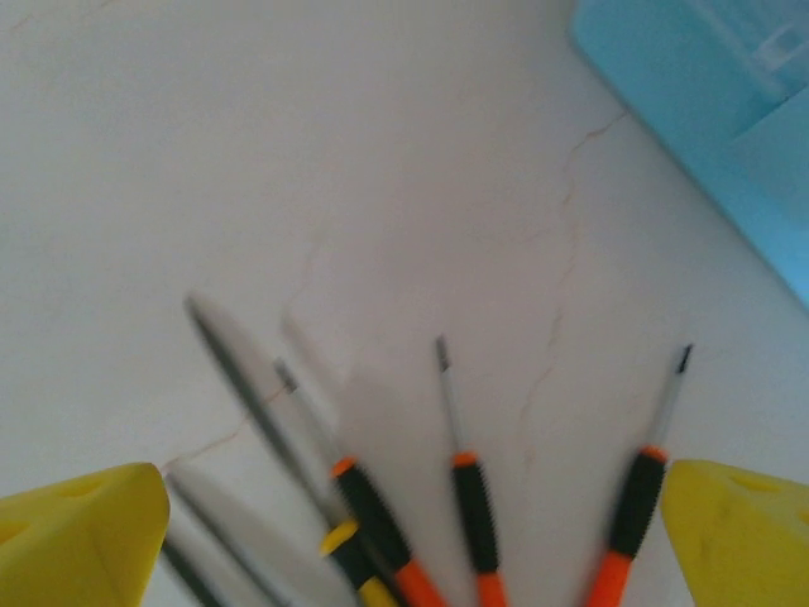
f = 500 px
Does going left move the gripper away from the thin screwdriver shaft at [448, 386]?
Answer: Yes
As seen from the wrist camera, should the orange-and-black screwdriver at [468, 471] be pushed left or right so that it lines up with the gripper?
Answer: Left
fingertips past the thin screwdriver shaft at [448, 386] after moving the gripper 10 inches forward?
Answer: Yes
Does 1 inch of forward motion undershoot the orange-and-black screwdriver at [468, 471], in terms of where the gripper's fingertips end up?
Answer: Yes
